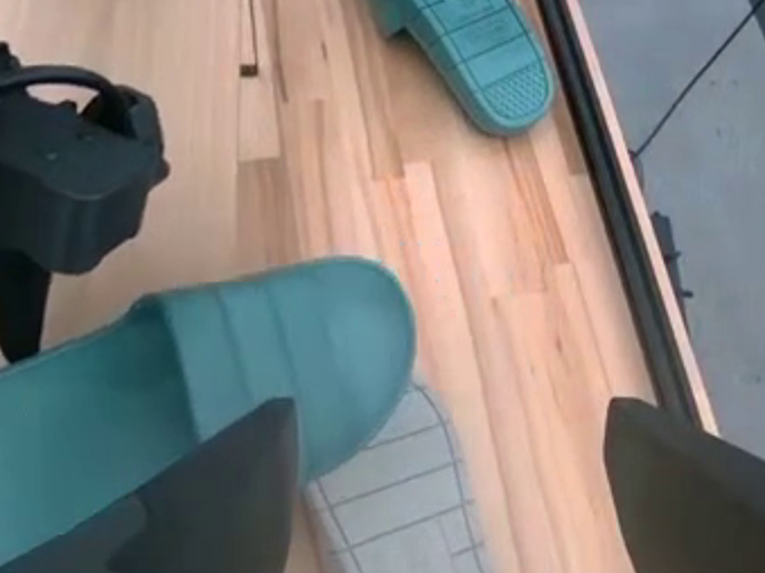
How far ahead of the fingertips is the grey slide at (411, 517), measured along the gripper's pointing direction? 27.1 centimetres
